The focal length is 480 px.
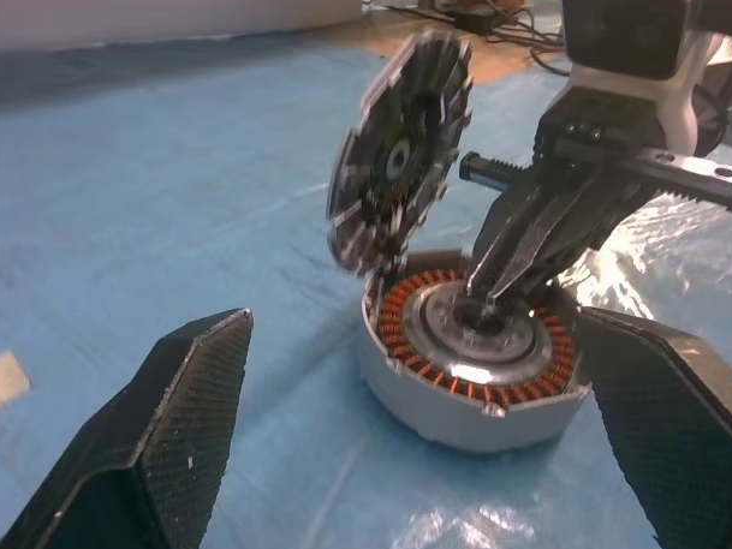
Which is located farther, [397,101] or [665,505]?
[397,101]

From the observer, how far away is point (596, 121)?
0.180m

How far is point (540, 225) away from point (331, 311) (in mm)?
106

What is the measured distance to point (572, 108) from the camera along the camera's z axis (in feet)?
0.617

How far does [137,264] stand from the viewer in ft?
0.819

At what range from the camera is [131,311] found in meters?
0.221

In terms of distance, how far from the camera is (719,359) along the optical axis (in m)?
0.070

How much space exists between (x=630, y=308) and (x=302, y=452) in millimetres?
196

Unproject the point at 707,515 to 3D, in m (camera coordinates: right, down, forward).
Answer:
(0.045, 0.032, 0.061)

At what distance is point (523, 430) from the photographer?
6.24 inches

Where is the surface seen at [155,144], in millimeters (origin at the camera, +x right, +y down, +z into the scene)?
(-168, -104, 376)

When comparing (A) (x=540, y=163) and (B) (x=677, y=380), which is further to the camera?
(A) (x=540, y=163)

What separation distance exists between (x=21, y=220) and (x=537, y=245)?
0.286 meters

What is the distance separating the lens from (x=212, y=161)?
359mm

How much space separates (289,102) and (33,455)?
41.5cm

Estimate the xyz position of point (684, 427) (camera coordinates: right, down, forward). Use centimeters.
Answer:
(4.4, 2.1, 6.5)

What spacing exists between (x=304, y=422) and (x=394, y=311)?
0.184ft

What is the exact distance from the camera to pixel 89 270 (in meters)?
0.242

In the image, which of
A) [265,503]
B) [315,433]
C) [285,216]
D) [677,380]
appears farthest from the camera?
[285,216]

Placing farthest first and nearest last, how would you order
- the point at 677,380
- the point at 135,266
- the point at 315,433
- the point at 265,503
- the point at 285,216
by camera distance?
1. the point at 285,216
2. the point at 135,266
3. the point at 315,433
4. the point at 265,503
5. the point at 677,380

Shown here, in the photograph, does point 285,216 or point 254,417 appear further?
point 285,216

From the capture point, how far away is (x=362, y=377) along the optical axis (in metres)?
0.199

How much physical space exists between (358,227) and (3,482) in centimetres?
14.6
